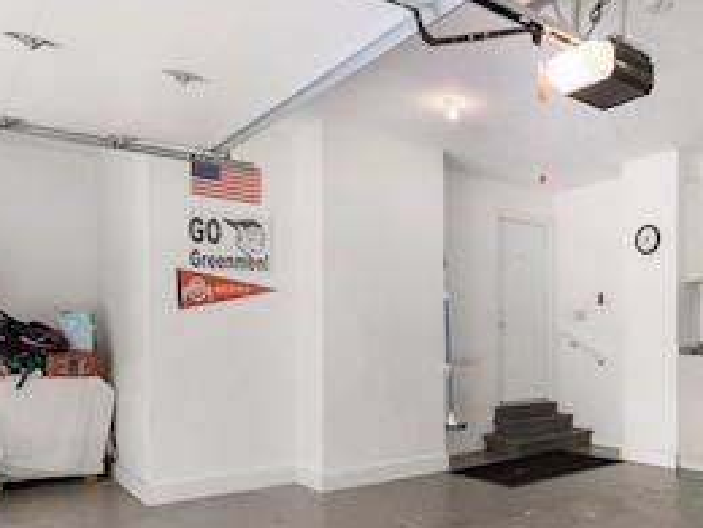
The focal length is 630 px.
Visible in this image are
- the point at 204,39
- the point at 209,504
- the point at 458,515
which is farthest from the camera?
the point at 209,504

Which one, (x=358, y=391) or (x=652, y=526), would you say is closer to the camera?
(x=652, y=526)

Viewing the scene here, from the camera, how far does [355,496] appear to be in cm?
512

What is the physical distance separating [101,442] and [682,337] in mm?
5525

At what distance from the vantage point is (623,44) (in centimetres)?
289

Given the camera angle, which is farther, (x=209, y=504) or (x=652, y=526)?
(x=209, y=504)

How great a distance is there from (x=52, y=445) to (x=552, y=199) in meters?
5.77

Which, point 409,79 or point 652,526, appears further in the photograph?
point 409,79

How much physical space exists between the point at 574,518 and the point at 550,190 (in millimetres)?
4679

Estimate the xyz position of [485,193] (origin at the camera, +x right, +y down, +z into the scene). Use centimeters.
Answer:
(163, -79, 733)

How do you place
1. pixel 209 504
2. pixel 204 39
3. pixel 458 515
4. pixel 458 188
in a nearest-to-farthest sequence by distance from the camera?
pixel 204 39 → pixel 458 515 → pixel 209 504 → pixel 458 188

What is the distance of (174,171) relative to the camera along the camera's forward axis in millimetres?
5780

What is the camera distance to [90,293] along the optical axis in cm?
744

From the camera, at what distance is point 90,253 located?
24.6 ft

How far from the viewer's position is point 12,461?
6128mm

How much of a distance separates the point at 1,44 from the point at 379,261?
3043 millimetres

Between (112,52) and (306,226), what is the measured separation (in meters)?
2.44

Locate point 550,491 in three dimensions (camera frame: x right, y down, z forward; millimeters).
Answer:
(1667, 1910, 4854)

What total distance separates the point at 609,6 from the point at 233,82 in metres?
2.12

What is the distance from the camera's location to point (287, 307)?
6.00m

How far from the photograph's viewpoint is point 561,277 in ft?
24.8

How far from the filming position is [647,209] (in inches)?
237

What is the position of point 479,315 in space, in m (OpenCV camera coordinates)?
(1.53, 0.61, 7.10)
